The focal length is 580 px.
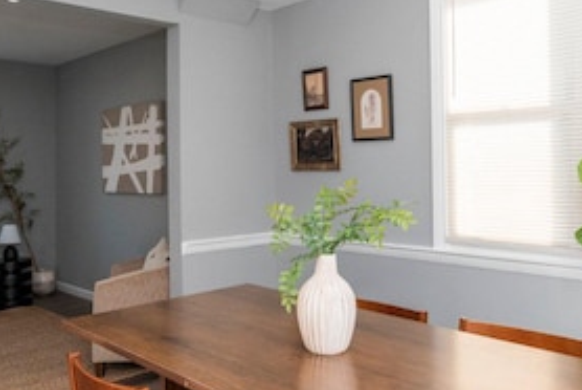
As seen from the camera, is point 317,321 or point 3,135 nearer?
point 317,321

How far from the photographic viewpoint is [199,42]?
3.84 m

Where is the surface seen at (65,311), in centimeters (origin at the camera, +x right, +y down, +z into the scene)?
(-218, 110, 562)

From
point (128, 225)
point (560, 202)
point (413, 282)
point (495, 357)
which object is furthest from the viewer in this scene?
point (128, 225)

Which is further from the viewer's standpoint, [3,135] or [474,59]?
[3,135]

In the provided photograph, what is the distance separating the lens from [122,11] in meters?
3.44

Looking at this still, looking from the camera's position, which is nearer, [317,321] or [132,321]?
[317,321]

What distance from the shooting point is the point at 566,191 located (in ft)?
9.17

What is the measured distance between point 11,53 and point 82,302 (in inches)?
106

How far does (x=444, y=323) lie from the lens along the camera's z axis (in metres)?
3.30

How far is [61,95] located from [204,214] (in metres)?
3.59

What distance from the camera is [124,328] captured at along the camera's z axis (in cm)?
203

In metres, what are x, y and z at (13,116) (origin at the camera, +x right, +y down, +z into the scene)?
(-3.11, -0.89, 6.34)

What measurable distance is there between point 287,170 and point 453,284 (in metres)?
1.46

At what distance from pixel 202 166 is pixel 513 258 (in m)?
2.01

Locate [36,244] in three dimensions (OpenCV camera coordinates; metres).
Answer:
(-2.90, 0.54, 6.54)

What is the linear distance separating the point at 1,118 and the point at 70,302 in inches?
85.3

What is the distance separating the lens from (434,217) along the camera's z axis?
3277 millimetres

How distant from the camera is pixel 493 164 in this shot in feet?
10.1

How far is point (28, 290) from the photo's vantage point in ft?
19.3

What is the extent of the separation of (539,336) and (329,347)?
747mm

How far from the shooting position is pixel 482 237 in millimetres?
3122

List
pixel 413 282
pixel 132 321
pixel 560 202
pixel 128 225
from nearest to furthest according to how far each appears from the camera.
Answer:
pixel 132 321 < pixel 560 202 < pixel 413 282 < pixel 128 225
